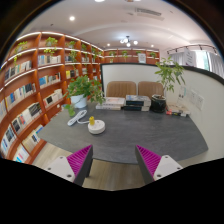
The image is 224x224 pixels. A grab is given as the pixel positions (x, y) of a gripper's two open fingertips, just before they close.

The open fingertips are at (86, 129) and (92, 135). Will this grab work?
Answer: No

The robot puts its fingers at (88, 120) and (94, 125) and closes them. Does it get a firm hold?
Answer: Yes

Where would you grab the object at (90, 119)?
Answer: [[87, 125], [95, 119]]

